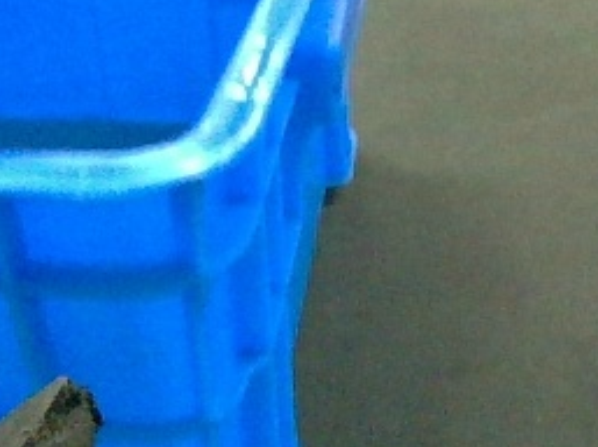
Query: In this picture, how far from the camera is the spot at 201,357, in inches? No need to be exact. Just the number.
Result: 9
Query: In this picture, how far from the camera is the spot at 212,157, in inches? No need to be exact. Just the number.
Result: 8
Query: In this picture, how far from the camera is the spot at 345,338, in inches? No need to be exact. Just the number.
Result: 16
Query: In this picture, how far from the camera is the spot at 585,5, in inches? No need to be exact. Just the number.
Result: 30
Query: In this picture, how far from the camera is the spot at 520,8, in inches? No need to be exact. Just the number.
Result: 30
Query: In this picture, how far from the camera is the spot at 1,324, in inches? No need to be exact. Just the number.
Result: 9
